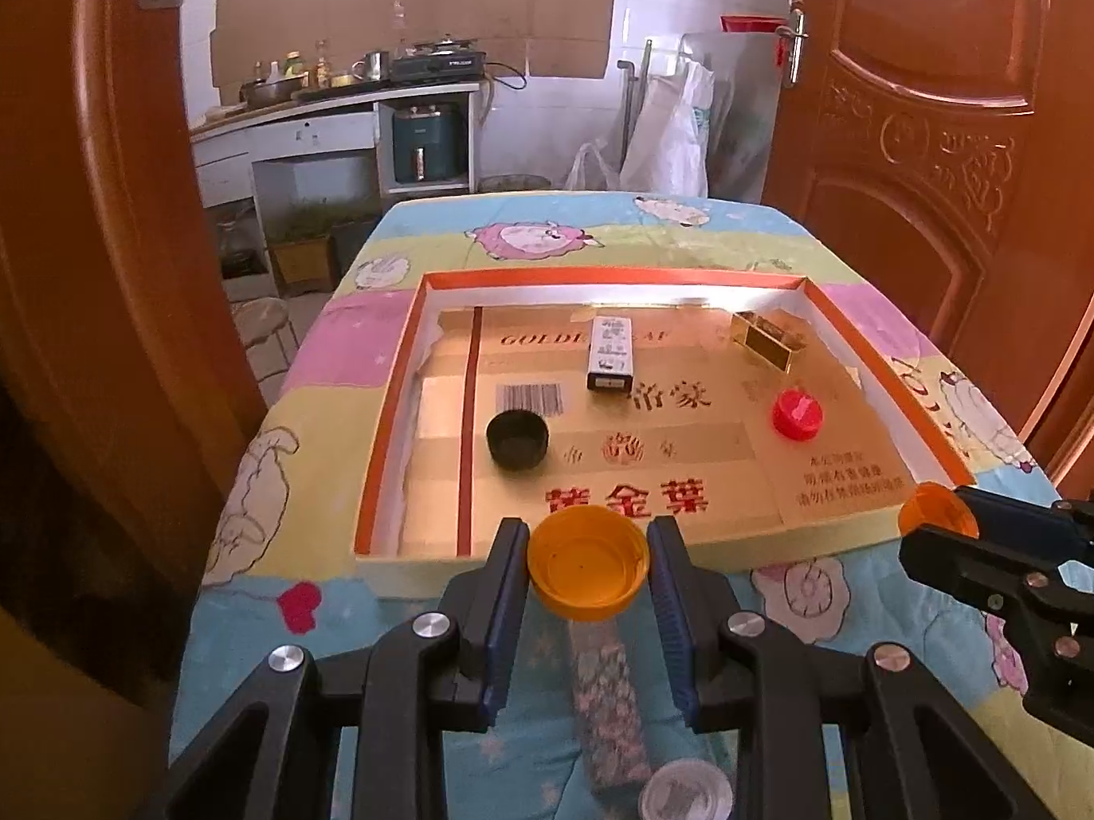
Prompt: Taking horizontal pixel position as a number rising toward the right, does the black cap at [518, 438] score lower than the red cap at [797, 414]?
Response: yes

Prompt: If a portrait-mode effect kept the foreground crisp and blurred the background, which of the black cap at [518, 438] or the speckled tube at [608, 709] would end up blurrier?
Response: the black cap

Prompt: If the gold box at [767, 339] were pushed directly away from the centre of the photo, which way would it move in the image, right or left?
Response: right

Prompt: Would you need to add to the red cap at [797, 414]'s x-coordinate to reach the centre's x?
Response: no

